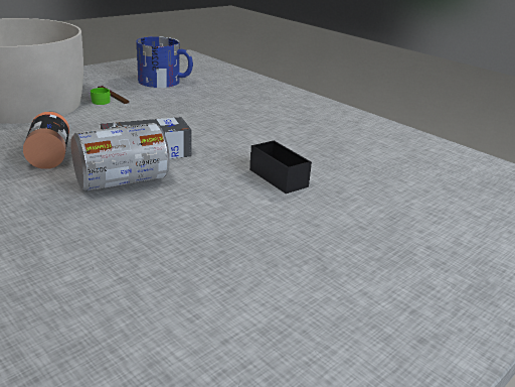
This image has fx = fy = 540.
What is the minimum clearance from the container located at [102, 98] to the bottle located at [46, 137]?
0.150 m
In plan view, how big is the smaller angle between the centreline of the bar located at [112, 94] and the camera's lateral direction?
49 degrees
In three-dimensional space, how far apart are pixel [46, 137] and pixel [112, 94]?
0.318 m
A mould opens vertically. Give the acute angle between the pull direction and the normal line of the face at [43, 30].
89 degrees
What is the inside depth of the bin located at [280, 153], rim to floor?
0.035 m
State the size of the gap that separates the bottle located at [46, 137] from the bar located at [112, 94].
0.173 m
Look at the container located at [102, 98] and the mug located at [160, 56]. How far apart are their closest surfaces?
0.108 m
